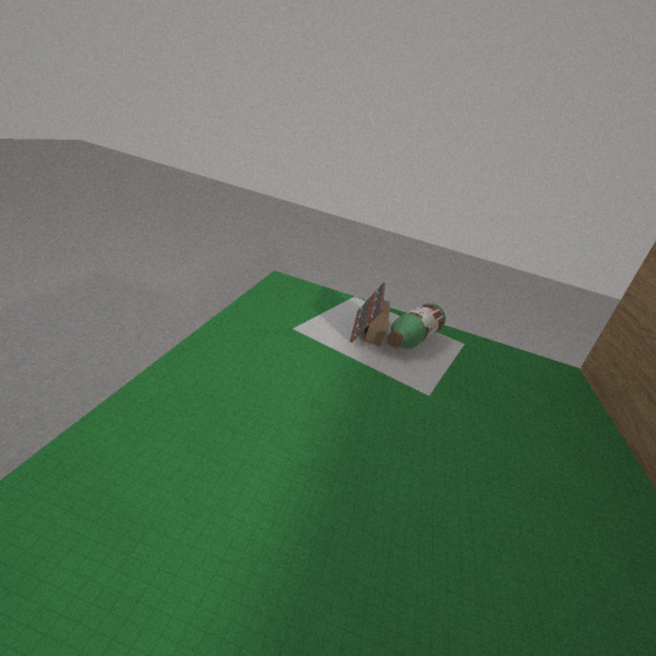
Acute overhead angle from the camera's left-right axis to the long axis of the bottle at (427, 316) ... 55 degrees
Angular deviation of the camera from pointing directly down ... 65 degrees
